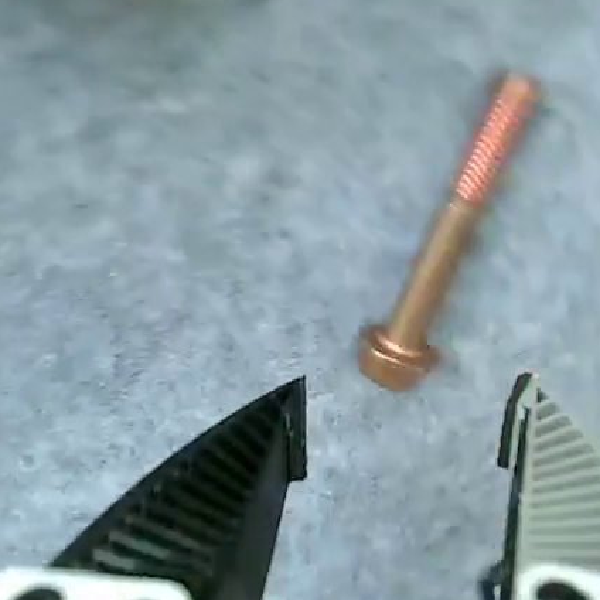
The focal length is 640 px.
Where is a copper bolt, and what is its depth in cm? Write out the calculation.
Location: (449, 237)
Opposite edges: (380, 383), (532, 80)
Apparent size = √((532 - 380)² + (383 - 80)²) = 339 px
Physical size ≈ 7.8 cm
Depth = focal length · physical size / apparent size = 640 · 7.8 / 339 = 14.7 cm
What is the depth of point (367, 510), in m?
0.182
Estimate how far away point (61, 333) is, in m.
0.154
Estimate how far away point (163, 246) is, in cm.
14.5
